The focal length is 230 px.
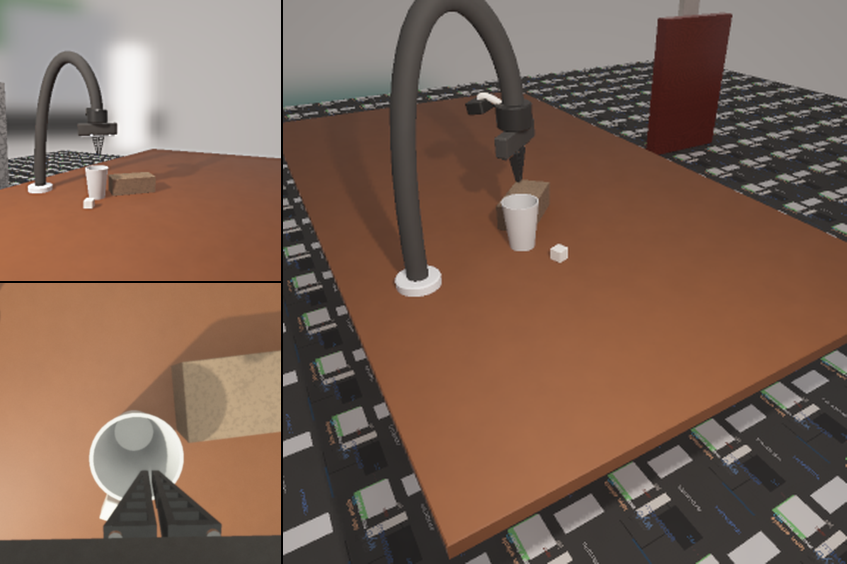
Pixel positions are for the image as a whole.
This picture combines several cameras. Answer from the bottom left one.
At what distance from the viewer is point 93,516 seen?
32.5 centimetres

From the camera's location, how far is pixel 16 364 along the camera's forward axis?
0.280 metres

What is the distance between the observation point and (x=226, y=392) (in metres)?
0.238

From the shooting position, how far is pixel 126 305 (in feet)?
0.901

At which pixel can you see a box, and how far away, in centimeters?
(258, 393), 24.0 centimeters

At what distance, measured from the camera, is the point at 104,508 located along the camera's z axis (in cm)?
29.4

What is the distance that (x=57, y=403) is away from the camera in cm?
29.2

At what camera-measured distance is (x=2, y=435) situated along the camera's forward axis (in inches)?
11.66

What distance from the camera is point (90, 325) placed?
0.907 ft

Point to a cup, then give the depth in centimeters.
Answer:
(134, 452), 30.2 centimeters
